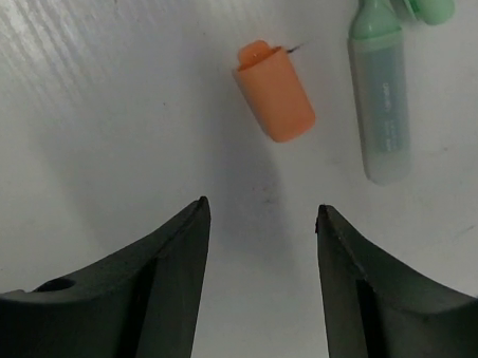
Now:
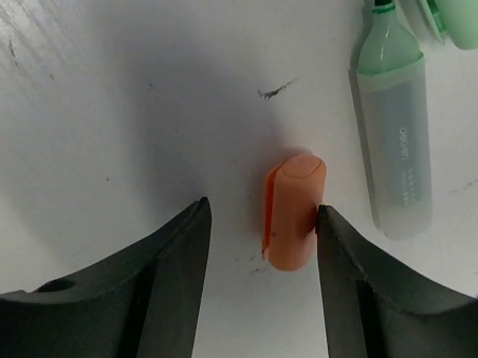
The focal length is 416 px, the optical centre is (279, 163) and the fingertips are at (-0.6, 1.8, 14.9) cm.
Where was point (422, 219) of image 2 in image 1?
[403, 167]
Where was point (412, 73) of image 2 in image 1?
[392, 41]
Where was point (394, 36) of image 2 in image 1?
[380, 12]
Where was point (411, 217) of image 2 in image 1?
[394, 163]
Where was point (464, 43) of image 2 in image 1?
[431, 20]
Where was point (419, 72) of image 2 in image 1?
[397, 40]
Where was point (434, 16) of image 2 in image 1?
[409, 0]
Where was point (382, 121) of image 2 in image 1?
[369, 77]
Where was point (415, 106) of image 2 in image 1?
[394, 66]
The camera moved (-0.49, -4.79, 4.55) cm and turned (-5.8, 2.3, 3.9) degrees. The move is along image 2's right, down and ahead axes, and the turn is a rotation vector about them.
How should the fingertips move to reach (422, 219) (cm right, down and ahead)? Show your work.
Match in image 1: (403, 167)
Lens distortion: small
Without the rotation = (403, 167) rotated by (5.8, -2.3, -3.9) degrees = (384, 117)
Shift in y = 117 - 219 = -102 px
Pixels from centre = 117 - 163 = -46 px
Depth = (focal length * move down - pixels from centre * move ahead) / shift = (416 * (-4.79) - (-46) * 4.55) / (-102) = (-1992.64 - (-209.3)) / (-102) = -1783.34 / (-102) = 17.5 cm
Right of the camera = (x - centre x) * depth / focal length = (422 - 279) * 17.5 / 416 = 6.0 cm
Down from the camera = (y - centre y) * depth / focal length = (219 - 163) * 17.5 / 416 = 2.4 cm
Offset = (right, down, depth) - fingertips = (6.0, 2.4, 17.5) - (-0.6, 1.8, 14.9) = (6.6, 0.6, 2.6) cm
Is that point where the fingertips would close? no
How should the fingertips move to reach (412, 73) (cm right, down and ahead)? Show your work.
Match in image 1: (392, 41)
Lens distortion: small
Without the rotation = (392, 41) rotated by (5.8, -2.3, -3.9) degrees = (368, -12)
Shift in y = -12 - 73 = -85 px
Pixels from centre = -12 - 163 = -175 px
Depth = (focal length * move down - pixels from centre * move ahead) / shift = (416 * (-4.79) - (-175) * 4.55) / (-85) = (-1992.64 - (-796.25)) / (-85) = -1196.39 / (-85) = 14.1 cm
Right of the camera = (x - centre x) * depth / focal length = (412 - 279) * 14.1 / 416 = 4.5 cm
Down from the camera = (y - centre y) * depth / focal length = (73 - 163) * 14.1 / 416 = -3.1 cm
Offset = (right, down, depth) - fingertips = (4.5, -3.1, 14.1) - (-0.6, 1.8, 14.9) = (5.1, -4.9, -0.8) cm
Is that point where the fingertips would close? no
